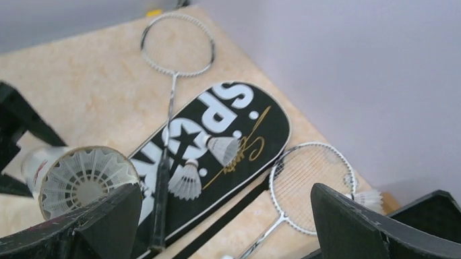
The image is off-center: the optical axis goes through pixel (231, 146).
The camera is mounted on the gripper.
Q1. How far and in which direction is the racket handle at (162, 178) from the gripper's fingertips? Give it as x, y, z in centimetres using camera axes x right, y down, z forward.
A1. [-12.8, 3.9, 41.0]

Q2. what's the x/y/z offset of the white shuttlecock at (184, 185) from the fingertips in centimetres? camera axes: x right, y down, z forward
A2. [-8.9, 5.5, 42.8]

